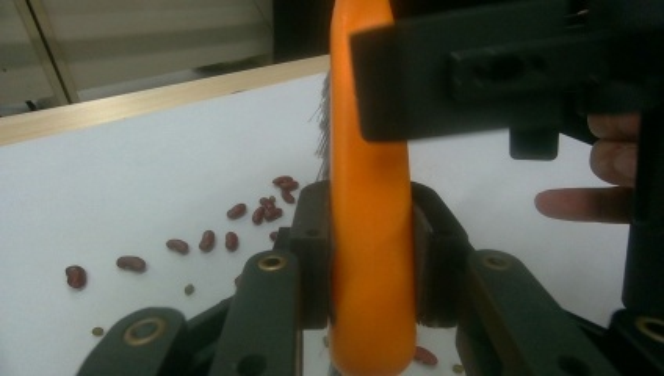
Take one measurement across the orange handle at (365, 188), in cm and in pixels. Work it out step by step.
Physical size ≈ 2.1 cm
Endpoints: (331, 188), (409, 188)
Size in pixels = 409 − 331 = 78 px
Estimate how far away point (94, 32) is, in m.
1.143
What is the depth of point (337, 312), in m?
0.083
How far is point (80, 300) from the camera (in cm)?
18.8
